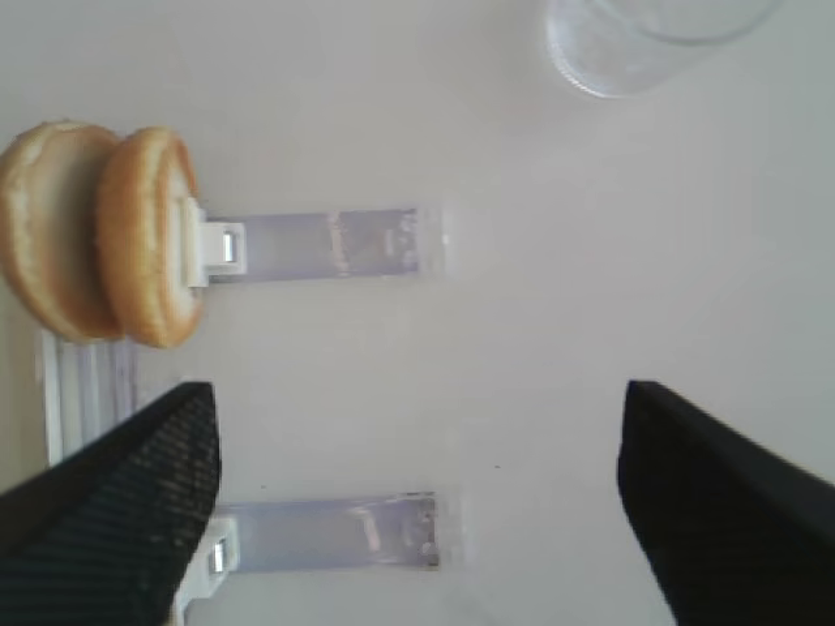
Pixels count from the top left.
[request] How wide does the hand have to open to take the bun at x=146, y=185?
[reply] around 3 cm
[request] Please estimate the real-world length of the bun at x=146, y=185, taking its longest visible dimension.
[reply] around 8 cm
